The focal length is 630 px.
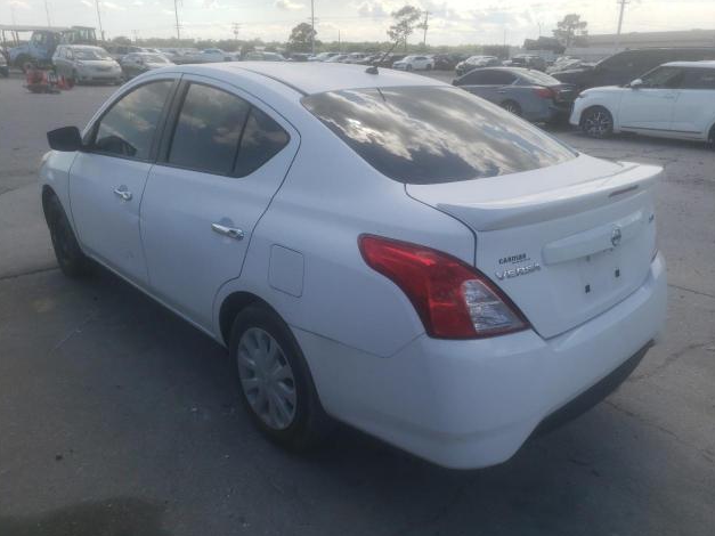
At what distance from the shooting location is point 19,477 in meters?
2.83

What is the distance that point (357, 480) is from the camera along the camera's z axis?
2828mm

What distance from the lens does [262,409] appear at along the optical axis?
304 centimetres

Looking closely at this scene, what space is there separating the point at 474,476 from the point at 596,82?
602 inches

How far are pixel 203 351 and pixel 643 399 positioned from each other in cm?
261

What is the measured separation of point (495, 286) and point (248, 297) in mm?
1202

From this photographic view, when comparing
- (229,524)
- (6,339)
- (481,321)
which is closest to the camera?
(481,321)

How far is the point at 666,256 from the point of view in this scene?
5823 mm

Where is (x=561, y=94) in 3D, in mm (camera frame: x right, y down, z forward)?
(4650, -3962, 14442)

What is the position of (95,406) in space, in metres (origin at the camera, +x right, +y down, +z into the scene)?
(-1.40, 0.74, 3.38)

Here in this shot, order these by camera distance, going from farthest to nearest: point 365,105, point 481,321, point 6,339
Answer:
1. point 6,339
2. point 365,105
3. point 481,321

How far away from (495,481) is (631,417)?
3.11 ft

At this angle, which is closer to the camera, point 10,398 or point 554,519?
point 554,519

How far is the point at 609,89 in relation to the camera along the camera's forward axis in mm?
13147

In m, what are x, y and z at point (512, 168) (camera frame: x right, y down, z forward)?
(0.70, -0.45, 2.86)

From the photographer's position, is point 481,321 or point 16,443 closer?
point 481,321

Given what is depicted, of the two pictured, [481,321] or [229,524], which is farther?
[229,524]

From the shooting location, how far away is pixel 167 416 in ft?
10.8

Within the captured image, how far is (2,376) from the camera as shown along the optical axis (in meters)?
3.68

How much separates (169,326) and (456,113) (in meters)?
2.43

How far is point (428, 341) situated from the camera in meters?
2.15

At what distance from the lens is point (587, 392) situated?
2539 millimetres

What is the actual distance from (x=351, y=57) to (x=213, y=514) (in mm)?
40466
